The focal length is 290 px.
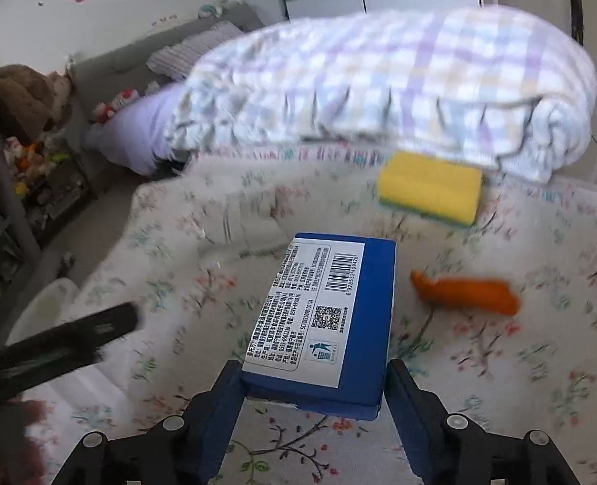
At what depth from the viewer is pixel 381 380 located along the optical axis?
94mm

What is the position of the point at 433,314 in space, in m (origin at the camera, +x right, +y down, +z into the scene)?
(0.086, 0.043, 0.168)

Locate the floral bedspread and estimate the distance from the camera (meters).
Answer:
(552, 385), 0.107 meters

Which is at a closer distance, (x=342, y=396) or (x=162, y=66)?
(x=342, y=396)

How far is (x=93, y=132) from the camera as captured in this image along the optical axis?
1197mm

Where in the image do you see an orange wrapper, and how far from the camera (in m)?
(467, 295), 0.158 m

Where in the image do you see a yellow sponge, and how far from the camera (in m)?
(431,187), 0.220 m

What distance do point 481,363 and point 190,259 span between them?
0.246 metres

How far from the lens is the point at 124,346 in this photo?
0.200 meters

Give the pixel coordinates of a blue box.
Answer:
(328, 318)

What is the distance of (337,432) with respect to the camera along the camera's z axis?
0.128 metres

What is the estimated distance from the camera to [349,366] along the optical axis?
0.328 ft

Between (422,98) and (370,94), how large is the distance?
0.172ft

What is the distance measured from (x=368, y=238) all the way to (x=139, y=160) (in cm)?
113.9

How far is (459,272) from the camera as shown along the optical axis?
0.188m

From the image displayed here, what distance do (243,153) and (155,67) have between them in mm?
1556

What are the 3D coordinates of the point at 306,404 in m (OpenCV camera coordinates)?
(0.003, 0.060, 0.097)

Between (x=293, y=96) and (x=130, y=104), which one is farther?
(x=130, y=104)

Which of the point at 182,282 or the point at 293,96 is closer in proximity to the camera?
the point at 182,282

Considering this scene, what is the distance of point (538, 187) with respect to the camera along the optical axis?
0.775 ft

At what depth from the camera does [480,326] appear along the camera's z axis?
153mm
